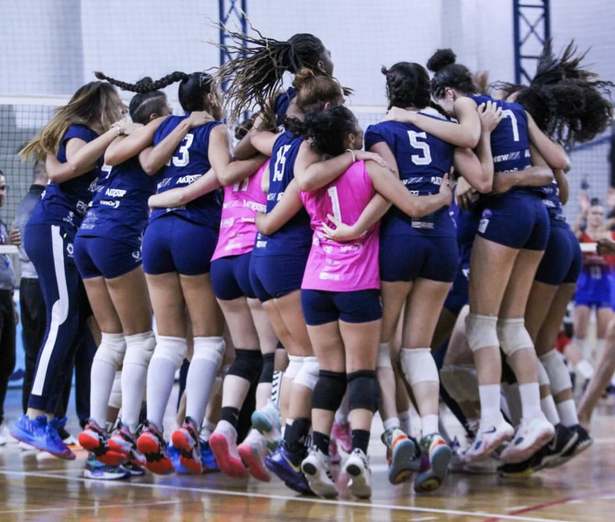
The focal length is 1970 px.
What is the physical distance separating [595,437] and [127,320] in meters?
3.88

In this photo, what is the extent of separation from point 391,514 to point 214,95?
3022mm

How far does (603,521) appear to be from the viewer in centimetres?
723

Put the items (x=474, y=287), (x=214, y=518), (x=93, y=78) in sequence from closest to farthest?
(x=214, y=518) < (x=474, y=287) < (x=93, y=78)

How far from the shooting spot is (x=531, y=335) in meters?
10.1

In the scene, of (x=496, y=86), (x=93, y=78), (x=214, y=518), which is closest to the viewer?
(x=214, y=518)

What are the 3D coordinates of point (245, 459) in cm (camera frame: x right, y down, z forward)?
(-28, 89, 887)

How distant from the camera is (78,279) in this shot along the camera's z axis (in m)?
11.0

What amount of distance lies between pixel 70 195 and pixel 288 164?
2521mm

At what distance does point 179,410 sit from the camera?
10.9m

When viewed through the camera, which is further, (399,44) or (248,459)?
(399,44)

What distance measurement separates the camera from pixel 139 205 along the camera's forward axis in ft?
34.0

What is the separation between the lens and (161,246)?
9625 millimetres

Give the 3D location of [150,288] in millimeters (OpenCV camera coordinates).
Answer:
(-789, 137, 9883)

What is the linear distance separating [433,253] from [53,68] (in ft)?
37.9

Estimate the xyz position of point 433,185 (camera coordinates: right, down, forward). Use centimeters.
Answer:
(56, -33, 869)

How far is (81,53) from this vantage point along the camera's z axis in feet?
64.1

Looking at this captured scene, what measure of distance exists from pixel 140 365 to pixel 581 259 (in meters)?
2.42

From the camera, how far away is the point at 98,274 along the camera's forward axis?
10273mm

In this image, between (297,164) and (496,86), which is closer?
(297,164)

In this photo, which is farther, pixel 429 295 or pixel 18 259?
pixel 18 259

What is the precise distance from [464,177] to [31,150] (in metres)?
2.93

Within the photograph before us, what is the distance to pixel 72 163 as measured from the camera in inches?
416
